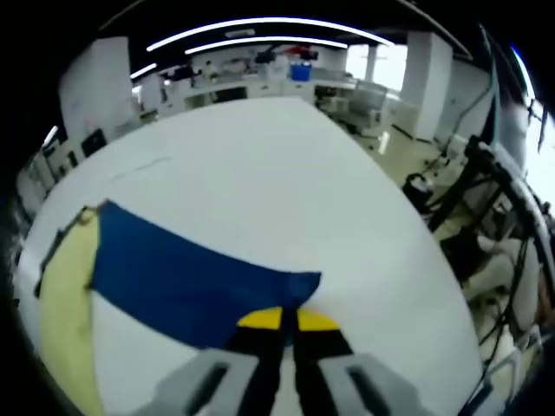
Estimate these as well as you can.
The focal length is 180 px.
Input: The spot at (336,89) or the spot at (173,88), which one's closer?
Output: the spot at (173,88)
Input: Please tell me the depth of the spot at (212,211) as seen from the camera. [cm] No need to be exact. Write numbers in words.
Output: twenty-three centimetres
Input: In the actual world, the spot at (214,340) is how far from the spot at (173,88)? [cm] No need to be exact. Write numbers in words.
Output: two hundred sixty-one centimetres
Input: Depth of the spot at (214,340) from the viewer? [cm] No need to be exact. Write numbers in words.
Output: twelve centimetres
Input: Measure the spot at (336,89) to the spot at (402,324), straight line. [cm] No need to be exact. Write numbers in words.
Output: three hundred twenty-eight centimetres
